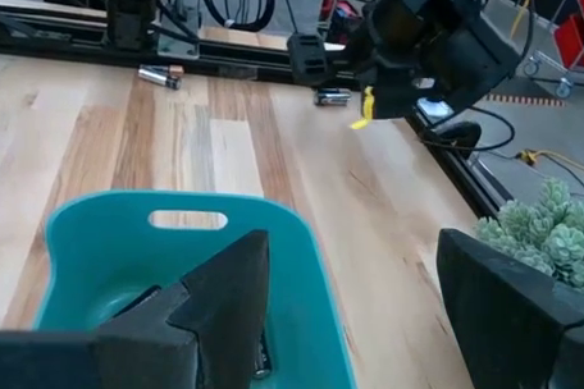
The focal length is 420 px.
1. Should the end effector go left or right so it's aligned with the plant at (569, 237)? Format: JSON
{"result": "right"}
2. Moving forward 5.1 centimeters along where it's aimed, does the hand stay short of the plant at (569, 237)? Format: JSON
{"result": true}
